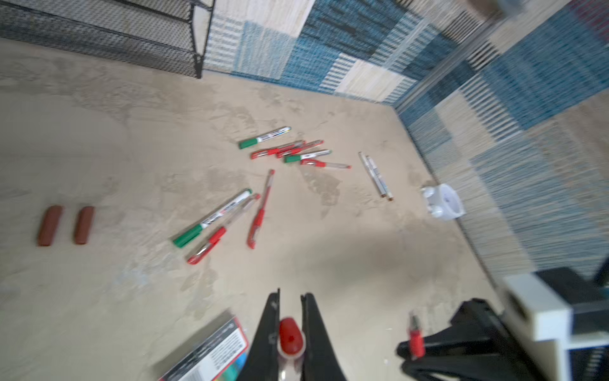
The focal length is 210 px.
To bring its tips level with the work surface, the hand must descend 24 cm.
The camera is 34 cm above the work surface.
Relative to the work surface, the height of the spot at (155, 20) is 8 cm.
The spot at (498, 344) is 22 cm above the work surface.
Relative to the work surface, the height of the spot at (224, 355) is 2 cm.
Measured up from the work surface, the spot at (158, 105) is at 0 cm.
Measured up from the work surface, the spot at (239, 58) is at 2 cm.
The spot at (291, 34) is 10 cm above the work surface.
